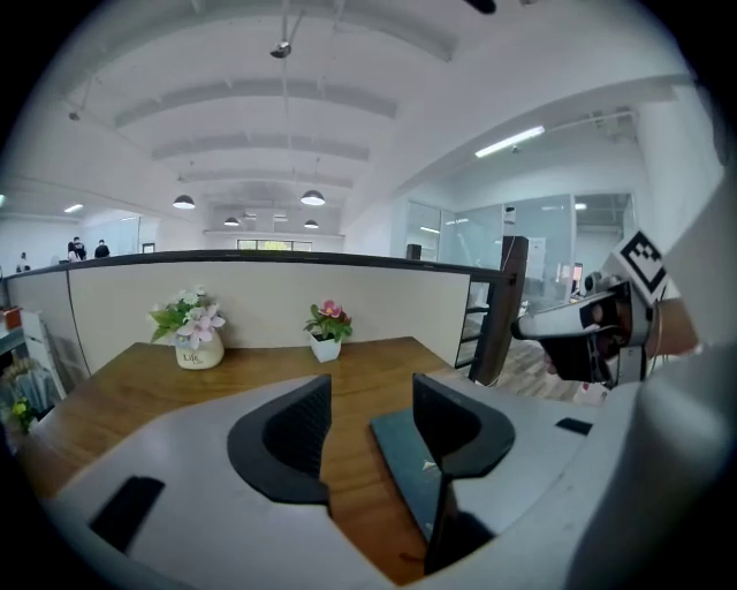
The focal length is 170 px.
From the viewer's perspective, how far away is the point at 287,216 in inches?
192.86

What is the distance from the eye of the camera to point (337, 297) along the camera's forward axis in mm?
511

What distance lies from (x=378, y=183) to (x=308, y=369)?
3.518m

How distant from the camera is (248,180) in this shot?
11.461 ft

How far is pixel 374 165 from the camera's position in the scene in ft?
10.462

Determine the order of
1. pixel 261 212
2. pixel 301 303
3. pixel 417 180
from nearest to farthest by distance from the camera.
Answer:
pixel 301 303
pixel 417 180
pixel 261 212

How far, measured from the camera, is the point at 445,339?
702mm

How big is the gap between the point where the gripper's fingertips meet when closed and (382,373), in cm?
32.9

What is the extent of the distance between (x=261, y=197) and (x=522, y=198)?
249.99 inches

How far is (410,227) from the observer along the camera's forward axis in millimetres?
3491

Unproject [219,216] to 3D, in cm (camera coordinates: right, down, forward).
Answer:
(-484.6, -232.8, 414.1)

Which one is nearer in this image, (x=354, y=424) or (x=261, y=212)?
(x=354, y=424)

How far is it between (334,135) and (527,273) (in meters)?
4.425

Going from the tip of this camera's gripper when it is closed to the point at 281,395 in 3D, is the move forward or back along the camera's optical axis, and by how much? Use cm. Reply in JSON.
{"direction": "back", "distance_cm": 3.2}

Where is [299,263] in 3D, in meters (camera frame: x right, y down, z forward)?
(-0.205, -0.074, 0.459)

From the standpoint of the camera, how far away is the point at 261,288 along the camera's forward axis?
0.429 m

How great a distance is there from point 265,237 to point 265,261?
5.529 metres

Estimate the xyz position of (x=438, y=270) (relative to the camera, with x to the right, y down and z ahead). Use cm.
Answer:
(24.7, -7.5, 63.5)

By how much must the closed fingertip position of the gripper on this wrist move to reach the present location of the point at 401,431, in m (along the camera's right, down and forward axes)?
(0.036, 0.171, 0.117)

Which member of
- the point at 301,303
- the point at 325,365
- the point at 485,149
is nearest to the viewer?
the point at 325,365

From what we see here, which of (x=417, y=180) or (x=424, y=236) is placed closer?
(x=417, y=180)

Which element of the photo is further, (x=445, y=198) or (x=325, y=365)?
(x=445, y=198)

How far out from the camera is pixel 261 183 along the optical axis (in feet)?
12.446

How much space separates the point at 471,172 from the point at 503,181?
0.829 m

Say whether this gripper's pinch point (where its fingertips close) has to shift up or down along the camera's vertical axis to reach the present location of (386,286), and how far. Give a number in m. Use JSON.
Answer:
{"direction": "up", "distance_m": 0.065}

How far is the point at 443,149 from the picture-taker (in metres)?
1.438

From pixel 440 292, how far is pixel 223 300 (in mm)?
724
